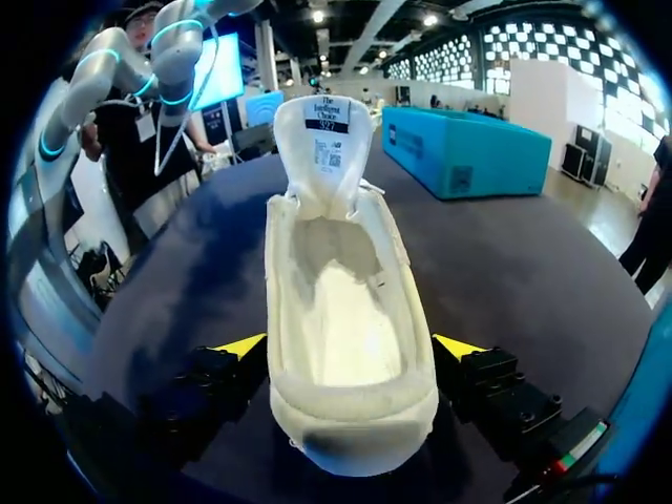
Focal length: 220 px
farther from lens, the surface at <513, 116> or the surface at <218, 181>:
The surface at <513, 116>.
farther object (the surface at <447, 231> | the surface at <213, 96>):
The surface at <213, 96>.
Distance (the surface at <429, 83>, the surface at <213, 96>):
20.8 ft.
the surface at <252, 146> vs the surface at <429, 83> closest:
The surface at <252, 146>.
